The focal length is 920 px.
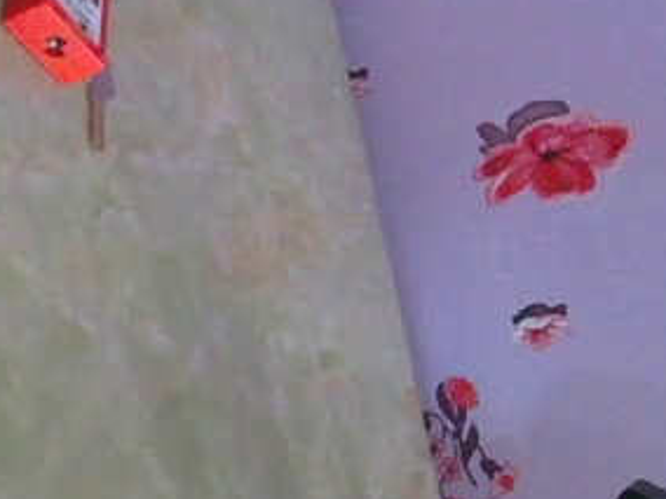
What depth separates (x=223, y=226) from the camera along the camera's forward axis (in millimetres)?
458

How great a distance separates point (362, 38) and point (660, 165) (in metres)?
0.28

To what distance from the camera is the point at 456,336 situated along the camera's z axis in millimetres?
789

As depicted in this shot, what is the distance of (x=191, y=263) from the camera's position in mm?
411

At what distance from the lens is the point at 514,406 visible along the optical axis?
765mm

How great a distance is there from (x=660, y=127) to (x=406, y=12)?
0.23 metres

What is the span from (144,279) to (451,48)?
1.739 feet

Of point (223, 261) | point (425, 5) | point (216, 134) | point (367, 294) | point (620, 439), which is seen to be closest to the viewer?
point (223, 261)

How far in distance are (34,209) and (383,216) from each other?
0.54 meters

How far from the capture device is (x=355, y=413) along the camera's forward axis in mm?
576

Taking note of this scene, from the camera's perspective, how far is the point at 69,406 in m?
0.29

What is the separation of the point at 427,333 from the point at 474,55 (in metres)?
0.24

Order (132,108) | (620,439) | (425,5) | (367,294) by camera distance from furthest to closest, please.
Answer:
(425,5) → (620,439) → (367,294) → (132,108)

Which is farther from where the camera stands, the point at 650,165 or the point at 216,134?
the point at 650,165

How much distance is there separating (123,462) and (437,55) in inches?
23.49

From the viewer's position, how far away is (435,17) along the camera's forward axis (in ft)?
2.76

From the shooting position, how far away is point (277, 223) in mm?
534

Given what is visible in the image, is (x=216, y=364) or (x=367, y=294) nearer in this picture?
(x=216, y=364)

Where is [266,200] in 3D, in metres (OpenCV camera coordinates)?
(-0.039, -0.028, 0.528)

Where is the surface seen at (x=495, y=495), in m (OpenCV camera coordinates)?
(0.128, 0.198, 0.758)

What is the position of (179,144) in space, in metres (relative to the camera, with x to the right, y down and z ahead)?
(-0.073, -0.050, 0.435)

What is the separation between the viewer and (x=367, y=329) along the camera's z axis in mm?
648

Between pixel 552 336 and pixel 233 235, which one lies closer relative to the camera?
pixel 233 235
